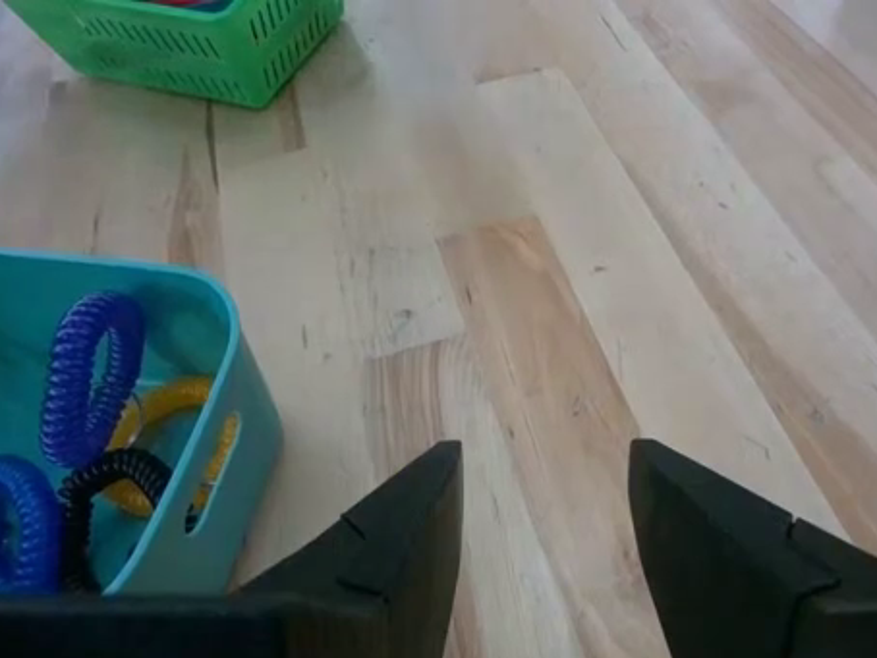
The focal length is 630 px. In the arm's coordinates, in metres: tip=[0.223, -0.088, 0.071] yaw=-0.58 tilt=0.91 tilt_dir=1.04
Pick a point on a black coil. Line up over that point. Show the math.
Black coil: at (124, 464)
Where the gripper would land: (550, 576)
Offset right in the image ≈ -0.124 m
Offset up in the image ≈ 0.029 m
Image right, in the arm's axes = (cos(yaw), sin(yaw)) = (cos(-0.58), sin(-0.58)) = (0.836, -0.548)
Image up, in the arm's axes = (-sin(yaw), cos(yaw)) = (0.548, 0.836)
Move = offset right * image right + offset up * image up = -0.124 * (0.836, -0.548) + 0.029 * (0.548, 0.836) = (-0.088, 0.092) m
Target = tip + move = (0.223, -0.088) + (-0.088, 0.092) = (0.135, 0.004) m
Distance to move = sqrt((-0.088)^2 + 0.092^2) = 0.127 m
Lined up to begin with (within 0.02 m)? 0.127 >= 0.02, so no
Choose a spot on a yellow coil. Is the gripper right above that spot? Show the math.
Yellow coil: at (184, 394)
Where the gripper would land: (550, 576)
Offset right in the image ≈ -0.122 m
Offset up in the image ≈ 0.061 m
Image right, in the arm's axes = (cos(yaw), sin(yaw)) = (cos(-0.58), sin(-0.58)) = (0.836, -0.548)
Image up, in the arm's axes = (-sin(yaw), cos(yaw)) = (0.548, 0.836)
Move = offset right * image right + offset up * image up = -0.122 * (0.836, -0.548) + 0.061 * (0.548, 0.836) = (-0.069, 0.118) m
Target = tip + move = (0.223, -0.088) + (-0.069, 0.118) = (0.154, 0.030) m
Distance to move = sqrt((-0.069)^2 + 0.118^2) = 0.137 m
Lined up (within 0.02 m)? 0.137 >= 0.02, so no
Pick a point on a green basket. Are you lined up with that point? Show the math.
Green basket: at (223, 56)
Where the gripper would land: (550, 576)
Offset right in the image ≈ -0.136 m
Offset up in the image ≈ 0.222 m
Image right, in the arm's axes = (cos(yaw), sin(yaw)) = (cos(-0.58), sin(-0.58)) = (0.836, -0.548)
Image up, in the arm's axes = (-sin(yaw), cos(yaw)) = (0.548, 0.836)
Move = offset right * image right + offset up * image up = -0.136 * (0.836, -0.548) + 0.222 * (0.548, 0.836) = (0.008, 0.260) m
Target = tip + move = (0.223, -0.088) + (0.008, 0.260) = (0.231, 0.172) m
Distance to move = sqrt(0.008^2 + 0.260^2) = 0.260 m
Lined up (within 0.02 m)? 0.260 >= 0.02, so no
